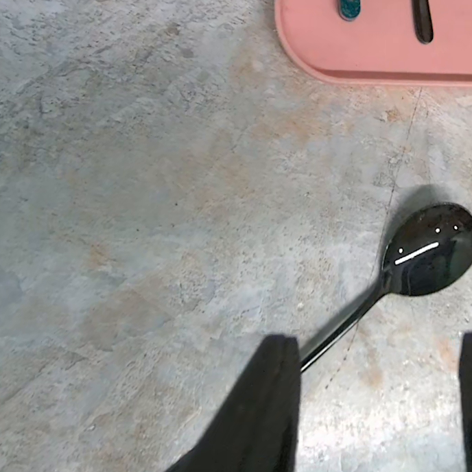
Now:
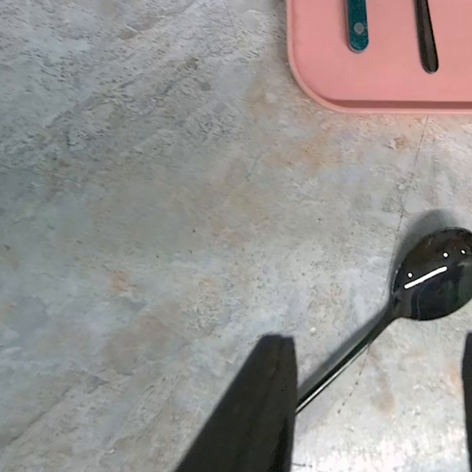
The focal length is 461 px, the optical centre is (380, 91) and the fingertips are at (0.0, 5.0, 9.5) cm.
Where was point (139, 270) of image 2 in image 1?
[118, 243]
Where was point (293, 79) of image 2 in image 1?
[281, 47]
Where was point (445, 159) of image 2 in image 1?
[438, 133]
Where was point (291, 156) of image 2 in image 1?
[278, 128]
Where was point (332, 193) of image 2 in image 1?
[321, 166]
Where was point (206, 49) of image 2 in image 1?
[188, 13]
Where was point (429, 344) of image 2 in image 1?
[419, 319]
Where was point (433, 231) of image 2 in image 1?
[425, 206]
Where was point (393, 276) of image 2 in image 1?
[383, 252]
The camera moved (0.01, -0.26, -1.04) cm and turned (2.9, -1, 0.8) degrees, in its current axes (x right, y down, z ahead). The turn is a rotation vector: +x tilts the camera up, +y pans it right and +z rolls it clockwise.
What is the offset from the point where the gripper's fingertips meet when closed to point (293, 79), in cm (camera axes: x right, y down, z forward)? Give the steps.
Same point in image 1: (281, 47)
Lens distortion: small
With the camera's turn undone = (281, 47) rotated by (-2.9, 1, -0.8) degrees = (289, 72)
Parallax in y = 72 - 79 = -7 px, too small to triangulate
Depth: about 25.6 cm
Right of the camera = (x - centre x) * depth / focal length = (293 - 380) * 25.6 / 461 = -4.8 cm
Down from the camera = (y - centre y) * depth / focal length = (79 - 91) * 25.6 / 461 = -0.7 cm
Offset = (right, down, depth) - fingertips = (-4.8, -0.7, 25.6) - (0.0, 5.0, 9.5) = (-4.8, -5.7, 16.1) cm
Would closing now pinch that exact spot? no
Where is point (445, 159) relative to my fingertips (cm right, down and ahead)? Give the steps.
Same point in image 1: (438, 133)
Lens distortion: small
With the camera's turn undone = (438, 133) rotated by (-2.9, 1, -0.8) degrees = (447, 156)
Parallax in y = 156 - 159 = -3 px, too small to triangulate
Depth: about 26.9 cm
Right of the camera: about 3.8 cm
Down from the camera: about 3.7 cm
Offset = (right, down, depth) - fingertips = (3.8, 3.7, 26.9) - (0.0, 5.0, 9.5) = (3.8, -1.3, 17.4) cm
Would closing now pinch that exact spot? no
